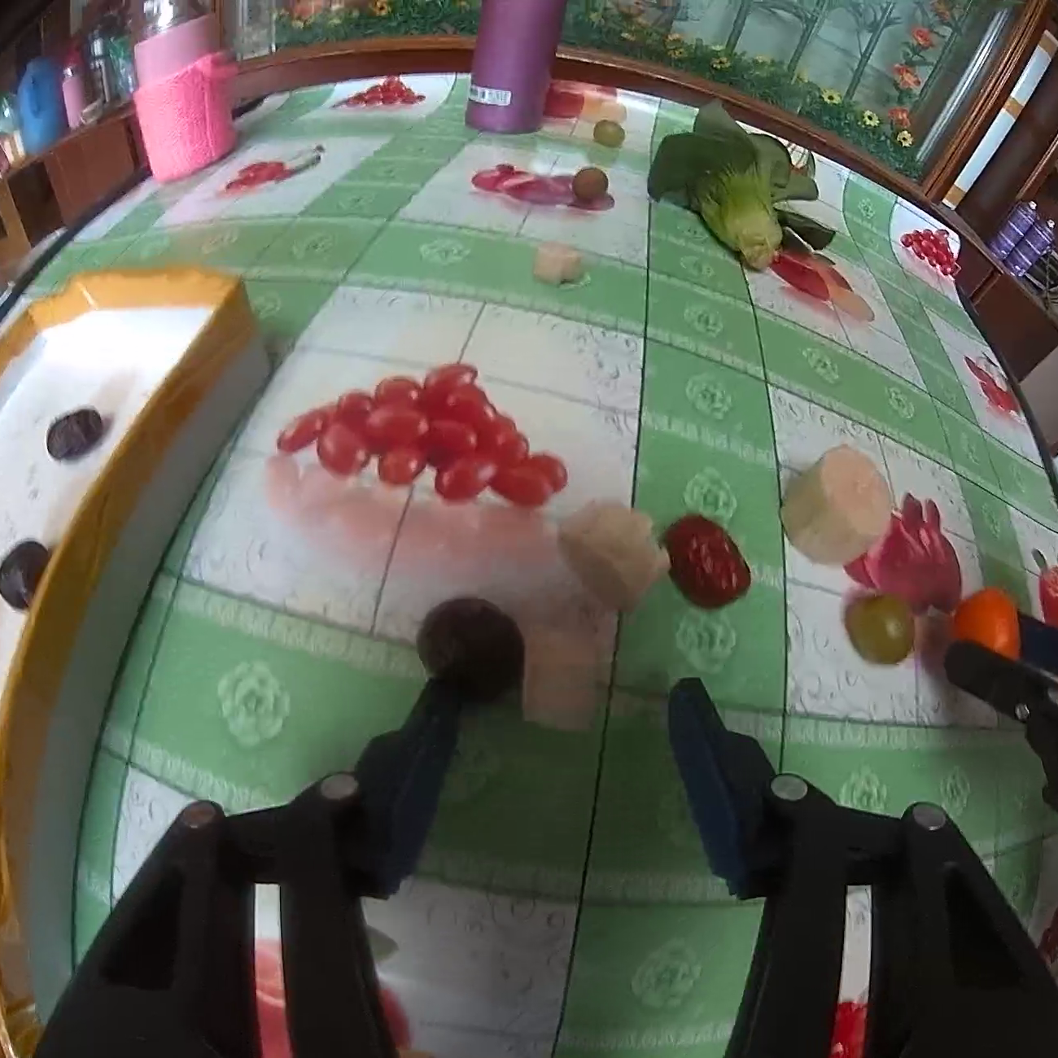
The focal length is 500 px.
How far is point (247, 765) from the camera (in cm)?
10.6
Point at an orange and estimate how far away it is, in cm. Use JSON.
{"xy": [986, 618], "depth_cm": 13.3}
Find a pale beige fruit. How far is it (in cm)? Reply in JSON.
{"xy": [837, 504], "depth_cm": 14.3}
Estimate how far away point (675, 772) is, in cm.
12.8
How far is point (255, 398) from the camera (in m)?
0.149
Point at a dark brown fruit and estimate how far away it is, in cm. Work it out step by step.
Pixel: (471, 644)
Edges: (426, 615), (520, 680)
Size in the image = sqrt((520 - 426)^2 + (680 - 615)^2) = 114 px
True size ≈ 2.8 cm
Depth = focal length * true size / size in the image = 500 * 2.8 / 114 = 12.3 cm
